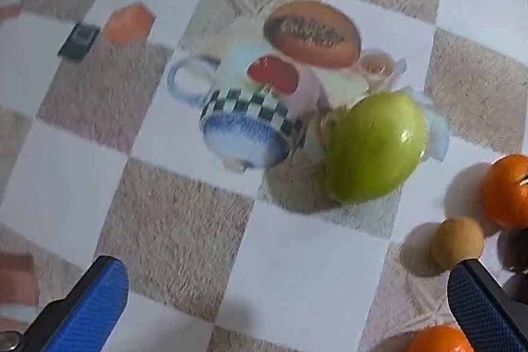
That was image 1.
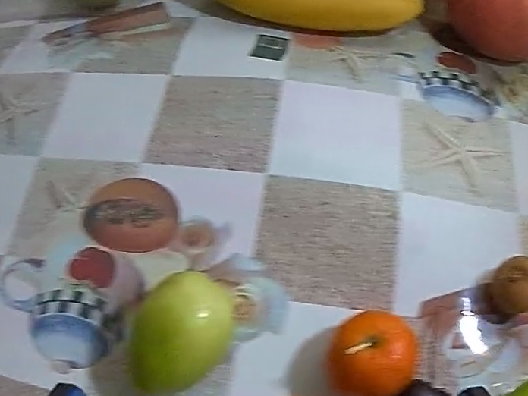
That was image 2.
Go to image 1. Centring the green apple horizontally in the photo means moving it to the left.
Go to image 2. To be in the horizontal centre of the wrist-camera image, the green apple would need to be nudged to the right.
